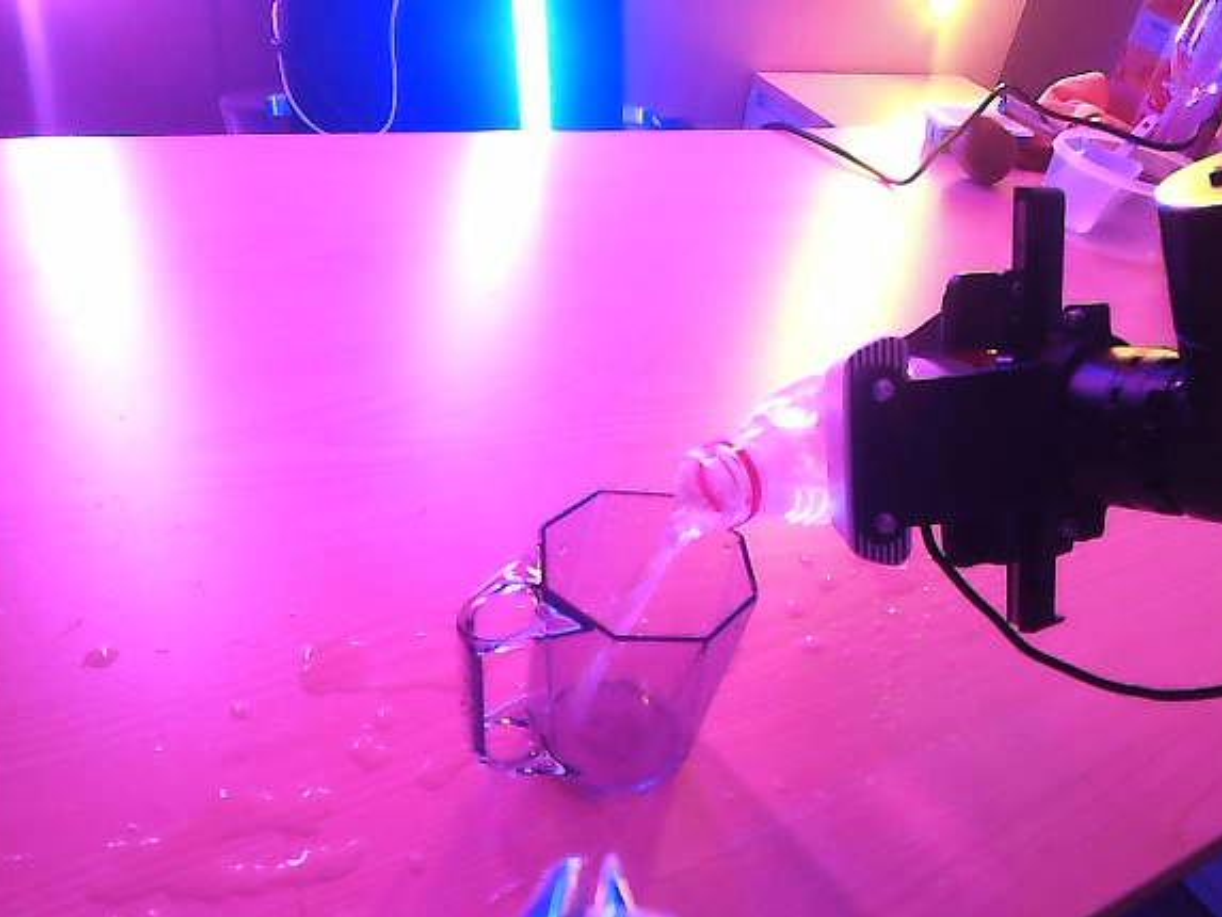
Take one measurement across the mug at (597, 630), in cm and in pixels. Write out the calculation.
Real span ≈ 12.1 cm
Edge pixels: (534, 772), (659, 493)
Span in the image = √((659 - 534)² + (772 - 493)²) = 306 px
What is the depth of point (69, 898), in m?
0.324
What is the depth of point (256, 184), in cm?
75.0
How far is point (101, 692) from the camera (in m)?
0.386
